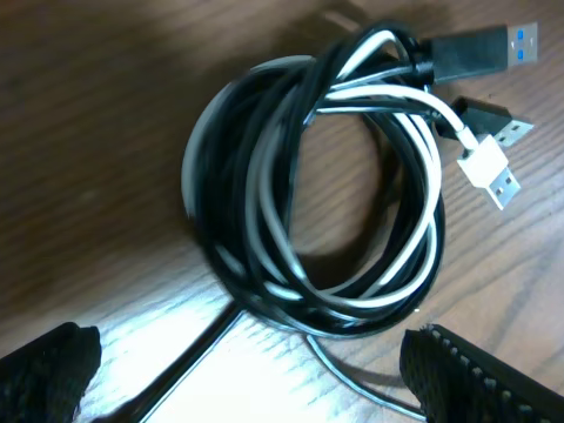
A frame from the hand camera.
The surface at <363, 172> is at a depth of 15 centimeters.
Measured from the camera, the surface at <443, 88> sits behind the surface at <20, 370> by 10 centimeters.
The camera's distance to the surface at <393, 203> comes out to 16 centimeters.
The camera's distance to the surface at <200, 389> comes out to 13 centimeters.
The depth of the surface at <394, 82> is 13 centimeters.
